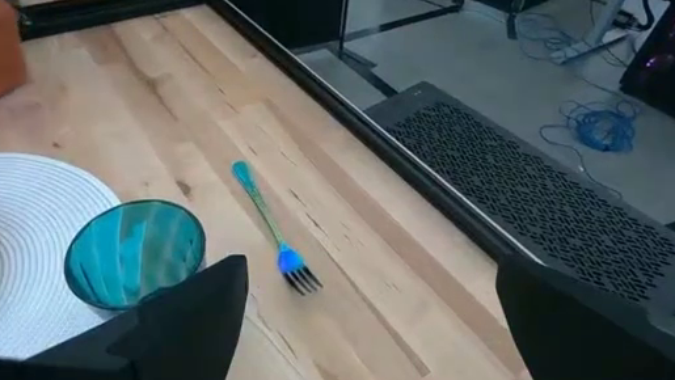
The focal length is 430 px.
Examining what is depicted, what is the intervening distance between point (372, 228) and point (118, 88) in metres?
0.408

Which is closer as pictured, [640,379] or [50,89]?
[640,379]

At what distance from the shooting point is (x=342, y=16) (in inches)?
81.00

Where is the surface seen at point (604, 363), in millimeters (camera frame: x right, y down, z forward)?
(45, 29, 70)

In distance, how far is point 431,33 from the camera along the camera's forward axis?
95.31 inches

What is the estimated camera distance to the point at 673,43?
1940 mm

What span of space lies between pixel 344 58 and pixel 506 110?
0.816 metres

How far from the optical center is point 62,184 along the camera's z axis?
454 millimetres

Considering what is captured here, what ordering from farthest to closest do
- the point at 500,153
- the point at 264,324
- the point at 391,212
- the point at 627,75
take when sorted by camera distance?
the point at 627,75, the point at 500,153, the point at 391,212, the point at 264,324

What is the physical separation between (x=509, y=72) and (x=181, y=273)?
2.196m

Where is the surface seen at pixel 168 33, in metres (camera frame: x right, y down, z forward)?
(-0.281, -0.260, 0.700)

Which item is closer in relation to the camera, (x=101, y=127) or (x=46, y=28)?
(x=101, y=127)

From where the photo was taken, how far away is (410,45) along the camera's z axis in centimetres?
230.1

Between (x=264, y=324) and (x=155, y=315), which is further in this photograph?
(x=264, y=324)

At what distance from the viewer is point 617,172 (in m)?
1.700

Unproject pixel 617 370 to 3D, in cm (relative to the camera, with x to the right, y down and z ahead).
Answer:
(4.5, 2.9, 6.8)

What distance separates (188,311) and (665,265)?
2.583 ft

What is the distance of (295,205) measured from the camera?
0.470 meters

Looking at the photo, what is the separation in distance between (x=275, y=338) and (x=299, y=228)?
12.2cm

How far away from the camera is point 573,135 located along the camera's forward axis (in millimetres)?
1843

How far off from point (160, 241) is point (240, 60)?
1.347 feet

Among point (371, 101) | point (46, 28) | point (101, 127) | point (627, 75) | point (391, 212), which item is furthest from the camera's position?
point (627, 75)

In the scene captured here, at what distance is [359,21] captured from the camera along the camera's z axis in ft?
8.011
